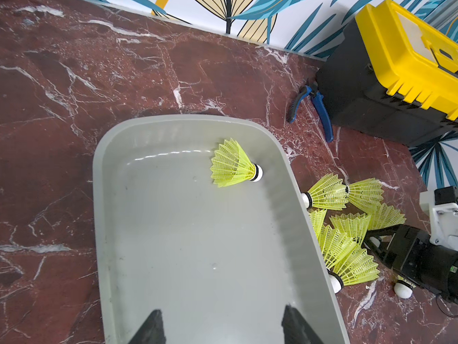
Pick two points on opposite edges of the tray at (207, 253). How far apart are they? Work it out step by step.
Physical span ≈ 26.4 cm
Opposite edges: (97, 264), (318, 247)
Apparent span = √((318 - 97)² + (264 - 247)²) = 222 px
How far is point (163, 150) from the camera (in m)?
0.325
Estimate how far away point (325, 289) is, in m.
0.301
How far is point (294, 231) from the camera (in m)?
0.337
